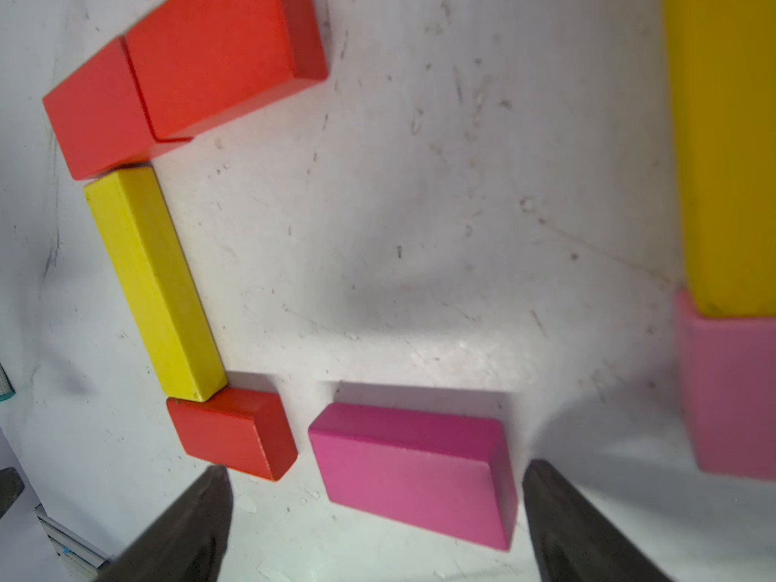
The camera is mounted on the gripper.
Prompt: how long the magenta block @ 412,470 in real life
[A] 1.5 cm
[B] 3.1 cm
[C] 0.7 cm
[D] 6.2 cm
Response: D

